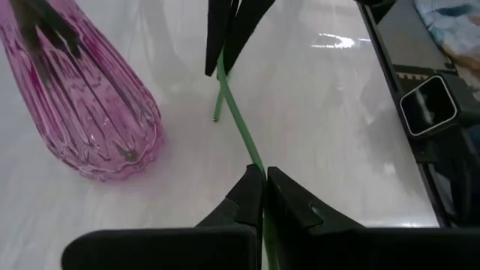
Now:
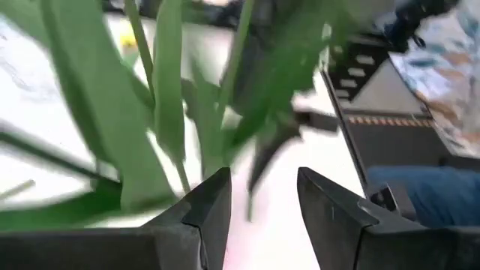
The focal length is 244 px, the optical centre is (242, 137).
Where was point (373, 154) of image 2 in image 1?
hidden
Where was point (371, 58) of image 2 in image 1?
out of view
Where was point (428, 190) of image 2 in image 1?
hidden
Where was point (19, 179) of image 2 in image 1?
out of view
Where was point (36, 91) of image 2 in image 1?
out of view
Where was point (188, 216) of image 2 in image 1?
on the gripper
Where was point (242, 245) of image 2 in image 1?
[200, 152]
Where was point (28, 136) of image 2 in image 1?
out of view
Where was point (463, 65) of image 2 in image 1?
out of view
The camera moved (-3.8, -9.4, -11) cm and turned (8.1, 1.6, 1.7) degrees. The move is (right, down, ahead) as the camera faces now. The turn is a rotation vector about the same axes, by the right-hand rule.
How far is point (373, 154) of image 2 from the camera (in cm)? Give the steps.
In image 1: hidden, so can't triangulate
Depth by eye ≈ 164.0 cm
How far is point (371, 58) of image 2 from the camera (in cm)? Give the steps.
In image 1: out of view, so can't triangulate
Depth by eye ≈ 66.3 cm
